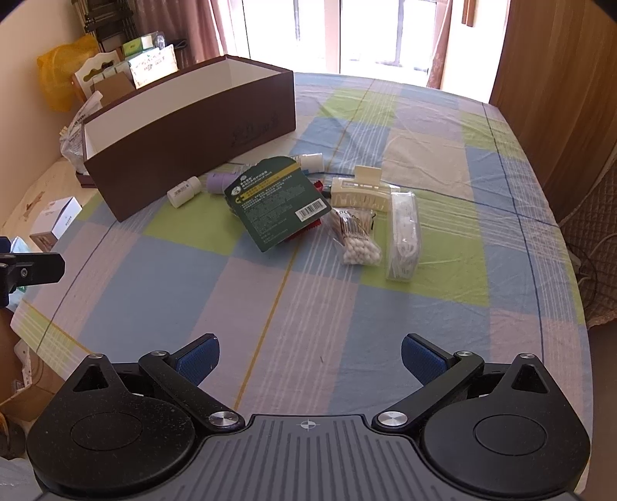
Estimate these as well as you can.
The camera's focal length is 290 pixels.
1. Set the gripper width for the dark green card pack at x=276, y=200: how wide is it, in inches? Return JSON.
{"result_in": 4}
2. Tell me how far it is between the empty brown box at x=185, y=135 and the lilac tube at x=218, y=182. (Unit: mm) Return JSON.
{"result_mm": 90}
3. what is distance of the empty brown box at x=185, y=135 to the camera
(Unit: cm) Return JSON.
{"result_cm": 35}
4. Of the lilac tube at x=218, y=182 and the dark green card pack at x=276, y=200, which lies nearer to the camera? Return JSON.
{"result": "dark green card pack"}
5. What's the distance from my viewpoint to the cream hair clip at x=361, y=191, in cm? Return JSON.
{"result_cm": 34}
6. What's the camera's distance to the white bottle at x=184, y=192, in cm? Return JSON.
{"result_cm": 36}
